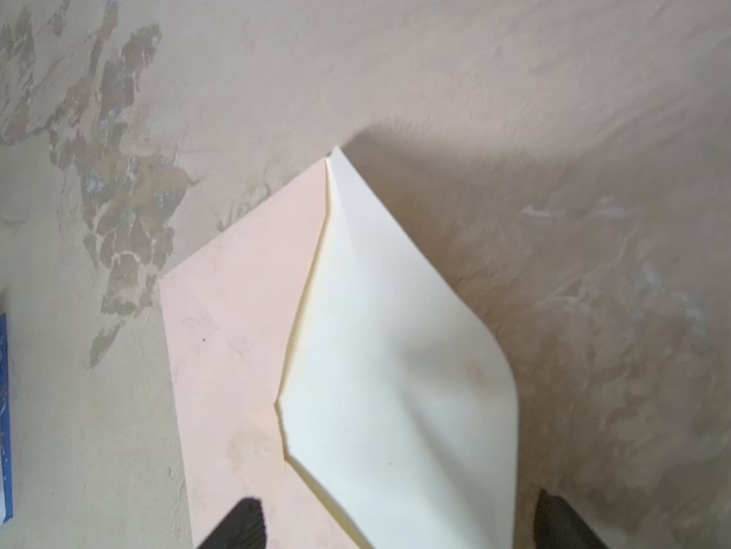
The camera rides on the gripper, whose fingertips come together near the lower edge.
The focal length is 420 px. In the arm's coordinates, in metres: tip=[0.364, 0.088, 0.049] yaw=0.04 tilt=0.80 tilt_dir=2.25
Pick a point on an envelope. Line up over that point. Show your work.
Envelope: pixel (229, 371)
Where the gripper would land: (447, 493)
Gap right in the image ≈ -0.098 m
Gap up in the image ≈ 0.030 m
Image right, in the arm's axes = (cos(yaw), sin(yaw)) = (cos(0.04), sin(0.04)) = (0.999, 0.040)
Image up, in the arm's axes = (-sin(yaw), cos(yaw)) = (-0.040, 0.999)
Move = gap right × image right + gap up × image up = -0.098 × (0.999, 0.040) + 0.030 × (-0.040, 0.999) = (-0.099, 0.026) m
Target = tip + move = (0.364, 0.088) + (-0.099, 0.026) = (0.265, 0.114) m
Length of the move = √((-0.099)² + 0.026²) = 0.102 m
Lined up to begin with (within 0.02 m)? 0.102 ≥ 0.02, so no
